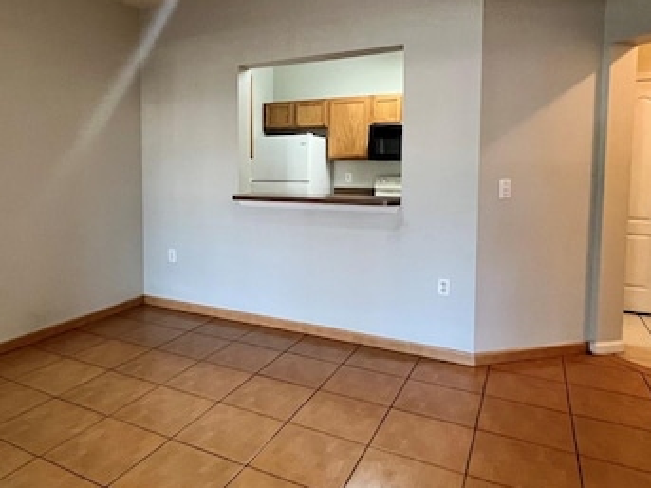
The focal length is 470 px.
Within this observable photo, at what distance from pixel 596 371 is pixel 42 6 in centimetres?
431

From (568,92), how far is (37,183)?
140 inches

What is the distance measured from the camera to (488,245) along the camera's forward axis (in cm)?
313

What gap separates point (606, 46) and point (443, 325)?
79.4 inches

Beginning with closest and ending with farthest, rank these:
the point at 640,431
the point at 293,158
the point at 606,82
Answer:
the point at 640,431 < the point at 606,82 < the point at 293,158

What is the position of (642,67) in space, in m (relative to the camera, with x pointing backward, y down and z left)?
(-4.17, -1.46, -2.47)

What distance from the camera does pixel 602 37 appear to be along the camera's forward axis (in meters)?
3.18

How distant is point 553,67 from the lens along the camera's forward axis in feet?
10.2

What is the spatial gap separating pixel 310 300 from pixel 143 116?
7.05ft

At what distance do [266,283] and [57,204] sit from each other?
5.57 feet

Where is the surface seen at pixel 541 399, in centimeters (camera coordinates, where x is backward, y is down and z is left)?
(-286, 80, -110)

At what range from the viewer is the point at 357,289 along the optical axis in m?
3.44

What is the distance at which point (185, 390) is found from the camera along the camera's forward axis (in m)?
2.63

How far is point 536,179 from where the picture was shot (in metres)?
3.18

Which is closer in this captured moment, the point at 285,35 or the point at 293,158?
the point at 285,35

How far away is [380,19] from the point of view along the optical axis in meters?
3.06

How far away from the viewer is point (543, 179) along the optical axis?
10.5 ft

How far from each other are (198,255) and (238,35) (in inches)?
72.1

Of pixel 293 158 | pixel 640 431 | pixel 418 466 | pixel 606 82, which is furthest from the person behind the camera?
pixel 293 158

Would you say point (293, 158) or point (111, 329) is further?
point (293, 158)

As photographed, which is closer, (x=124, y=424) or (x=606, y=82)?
(x=124, y=424)

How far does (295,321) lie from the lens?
3.66 metres

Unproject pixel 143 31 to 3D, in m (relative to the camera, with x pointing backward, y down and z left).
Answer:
(-3.70, -1.87, 1.61)
